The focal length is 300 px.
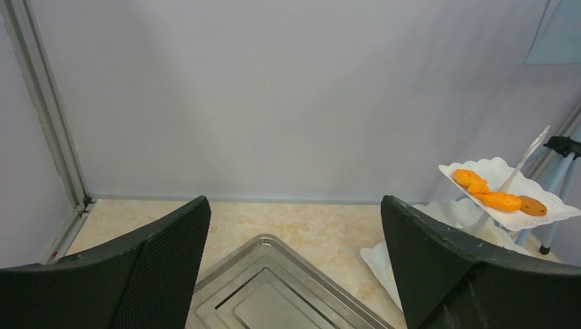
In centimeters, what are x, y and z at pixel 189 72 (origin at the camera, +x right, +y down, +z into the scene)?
(-20.5, -17.7, 57.0)

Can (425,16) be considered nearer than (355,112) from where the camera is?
Yes

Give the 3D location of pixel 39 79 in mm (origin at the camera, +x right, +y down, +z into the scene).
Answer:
(-452, -149, 516)

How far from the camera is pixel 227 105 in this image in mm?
618

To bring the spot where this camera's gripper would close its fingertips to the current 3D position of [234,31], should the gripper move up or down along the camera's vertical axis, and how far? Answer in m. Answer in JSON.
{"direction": "up", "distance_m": 0.264}

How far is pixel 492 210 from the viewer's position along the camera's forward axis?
1.371 feet

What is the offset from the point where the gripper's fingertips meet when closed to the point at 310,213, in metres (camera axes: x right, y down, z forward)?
(0.038, 0.102, 0.585)

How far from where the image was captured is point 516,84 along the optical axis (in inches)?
27.42

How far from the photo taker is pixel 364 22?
0.565 metres

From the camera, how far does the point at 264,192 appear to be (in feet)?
2.490

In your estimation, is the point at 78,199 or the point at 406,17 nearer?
the point at 406,17

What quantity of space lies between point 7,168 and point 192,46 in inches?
14.13

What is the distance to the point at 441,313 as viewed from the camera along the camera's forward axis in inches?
3.37

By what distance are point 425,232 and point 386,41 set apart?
1.905 feet

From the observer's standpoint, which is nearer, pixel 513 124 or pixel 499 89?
pixel 499 89

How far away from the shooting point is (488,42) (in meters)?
0.624

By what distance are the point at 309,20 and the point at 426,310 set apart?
1.811ft

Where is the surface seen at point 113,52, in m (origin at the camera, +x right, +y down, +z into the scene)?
(-0.329, -0.203, 0.530)

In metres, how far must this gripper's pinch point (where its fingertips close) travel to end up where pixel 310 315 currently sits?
0.440

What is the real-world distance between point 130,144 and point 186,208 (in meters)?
0.598

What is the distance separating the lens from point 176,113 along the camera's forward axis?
0.610 m

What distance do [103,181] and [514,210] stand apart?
79.4 cm

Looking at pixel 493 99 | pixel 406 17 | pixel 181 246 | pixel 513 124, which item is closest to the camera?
pixel 181 246

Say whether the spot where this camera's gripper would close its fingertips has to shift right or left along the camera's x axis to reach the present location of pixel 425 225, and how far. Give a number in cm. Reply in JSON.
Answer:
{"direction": "right", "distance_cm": 4.4}

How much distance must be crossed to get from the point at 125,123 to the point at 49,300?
63.9 centimetres

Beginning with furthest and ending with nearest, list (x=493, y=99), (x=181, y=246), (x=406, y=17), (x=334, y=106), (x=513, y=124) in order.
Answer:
(x=513, y=124) > (x=493, y=99) > (x=334, y=106) > (x=406, y=17) > (x=181, y=246)

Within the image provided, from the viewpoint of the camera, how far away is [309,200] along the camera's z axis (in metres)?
0.788
